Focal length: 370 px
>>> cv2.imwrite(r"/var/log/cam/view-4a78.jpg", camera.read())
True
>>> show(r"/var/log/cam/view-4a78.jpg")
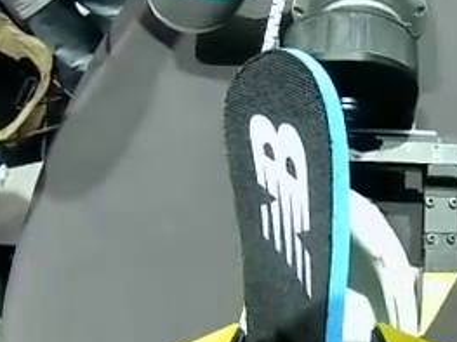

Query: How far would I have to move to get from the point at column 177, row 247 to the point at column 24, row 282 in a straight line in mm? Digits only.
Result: 197
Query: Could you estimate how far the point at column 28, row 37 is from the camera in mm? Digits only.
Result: 1598
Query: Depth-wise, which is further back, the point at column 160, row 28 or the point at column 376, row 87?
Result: point at column 160, row 28
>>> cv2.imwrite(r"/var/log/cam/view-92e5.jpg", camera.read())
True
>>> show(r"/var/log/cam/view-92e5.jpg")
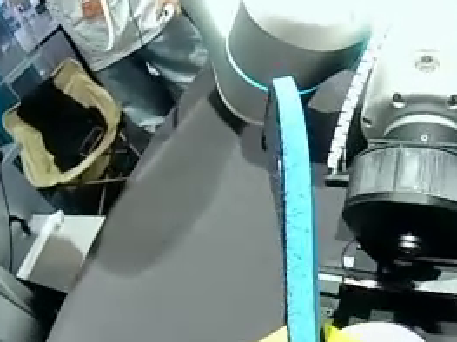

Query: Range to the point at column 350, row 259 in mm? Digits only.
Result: 217
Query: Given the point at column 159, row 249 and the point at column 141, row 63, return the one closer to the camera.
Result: point at column 159, row 249
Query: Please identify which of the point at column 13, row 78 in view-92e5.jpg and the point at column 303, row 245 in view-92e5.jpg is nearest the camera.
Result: point at column 303, row 245 in view-92e5.jpg
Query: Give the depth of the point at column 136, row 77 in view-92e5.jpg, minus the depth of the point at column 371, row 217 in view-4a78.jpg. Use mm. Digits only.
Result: 1101
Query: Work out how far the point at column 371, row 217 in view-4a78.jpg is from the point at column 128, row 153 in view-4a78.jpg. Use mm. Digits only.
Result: 286
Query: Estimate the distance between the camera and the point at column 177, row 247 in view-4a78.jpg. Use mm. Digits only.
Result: 289
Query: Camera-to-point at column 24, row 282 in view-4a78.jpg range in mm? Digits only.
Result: 341
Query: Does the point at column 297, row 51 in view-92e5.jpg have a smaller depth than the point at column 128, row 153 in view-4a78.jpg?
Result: Yes.
